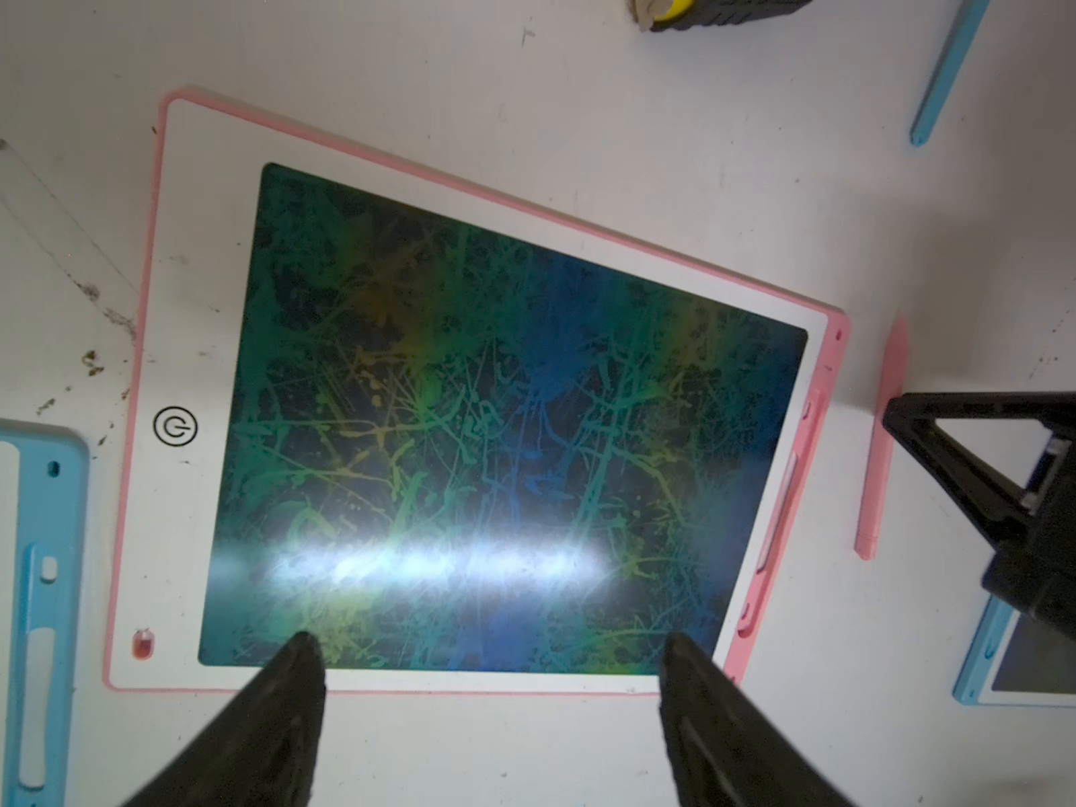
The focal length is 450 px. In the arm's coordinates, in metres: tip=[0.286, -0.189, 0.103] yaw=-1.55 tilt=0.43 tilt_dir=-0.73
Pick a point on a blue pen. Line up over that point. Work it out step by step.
Blue pen: at (946, 70)
Going straight down, the gripper lands at: (425, 501)
Error right in the image ~ 0.243 m
Error up in the image ~ 0.171 m
Image right, in the arm's axes = (cos(yaw), sin(yaw)) = (cos(-1.55), sin(-1.55)) = (0.021, -1.000)
Image up, in the arm's axes = (-sin(yaw), cos(yaw)) = (1.000, 0.021)
Move = error right * image right + error up * image up = 0.243 * (0.021, -1.000) + 0.171 * (1.000, 0.021) = (0.176, -0.239) m
Target = tip + move = (0.286, -0.189) + (0.176, -0.239) = (0.462, -0.428) m
Distance to move = sqrt(0.176**2 + (-0.239)**2) = 0.297 m
Lined up already (within 0.02 m)? 0.297 >= 0.02, so no
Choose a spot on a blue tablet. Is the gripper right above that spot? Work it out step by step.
Blue tablet: at (52, 524)
Going straight down, the gripper lands at: (425, 501)
Error right in the image ~ -0.121 m
Error up in the image ~ 0.006 m, after correcting for the viewing angle (in raw pixels, the point is below the landing spot)
Image right, in the arm's axes = (cos(yaw), sin(yaw)) = (cos(-1.55), sin(-1.55)) = (0.021, -1.000)
Image up, in the arm's axes = (-sin(yaw), cos(yaw)) = (1.000, 0.021)
Move = error right * image right + error up * image up = -0.121 * (0.021, -1.000) + 0.006 * (1.000, 0.021) = (0.003, 0.121) m
Target = tip + move = (0.286, -0.189) + (0.003, 0.121) = (0.289, -0.068) m
Distance to move = sqrt(0.003**2 + 0.121**2) = 0.121 m
Lined up (within 0.02 m)? 0.121 >= 0.02, so no
